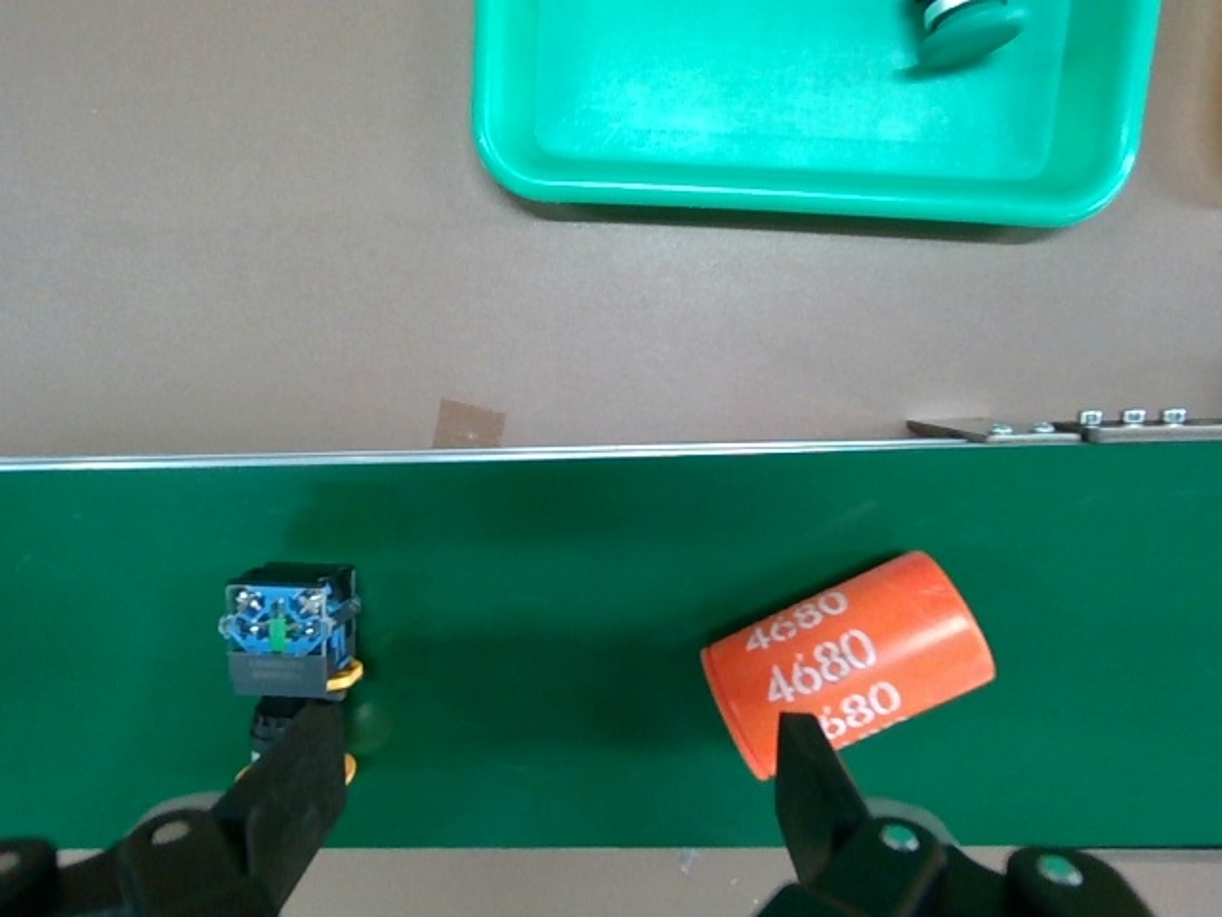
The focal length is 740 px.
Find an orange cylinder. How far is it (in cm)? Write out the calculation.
Pixel: (850, 660)
Edge pixels: (723, 718), (969, 609)
Span in pixels = √((969 − 723)² + (718 − 609)²) = 269 px
Physical span ≈ 8.5 cm
Depth = focal length × physical span ÷ span in pixels = 740 × 8.5 ÷ 269 = 23.4 cm
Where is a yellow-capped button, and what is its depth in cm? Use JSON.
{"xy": [287, 640], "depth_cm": 24.3}
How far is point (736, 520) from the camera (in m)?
0.253
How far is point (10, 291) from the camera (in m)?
0.322
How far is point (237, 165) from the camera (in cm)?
31.1
